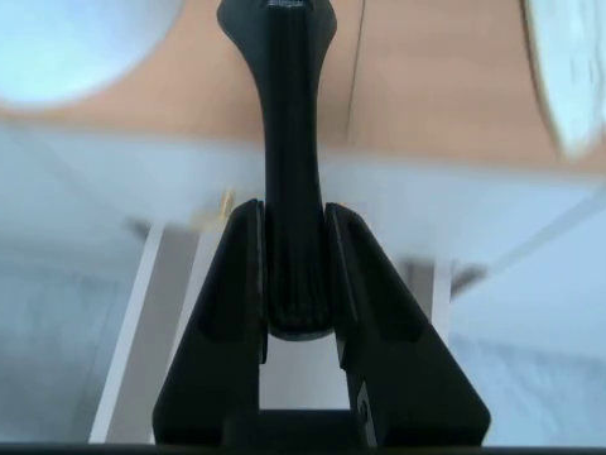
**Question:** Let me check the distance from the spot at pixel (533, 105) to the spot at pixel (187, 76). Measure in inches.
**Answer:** 7.0 in

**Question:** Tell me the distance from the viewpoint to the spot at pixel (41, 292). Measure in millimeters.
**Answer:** 973 mm

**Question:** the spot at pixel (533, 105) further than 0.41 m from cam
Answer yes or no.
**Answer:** no

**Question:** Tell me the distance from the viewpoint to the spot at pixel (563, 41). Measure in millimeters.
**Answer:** 209 mm

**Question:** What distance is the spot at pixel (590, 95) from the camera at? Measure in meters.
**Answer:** 0.203 m

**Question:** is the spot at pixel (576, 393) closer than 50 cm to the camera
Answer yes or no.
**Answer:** no

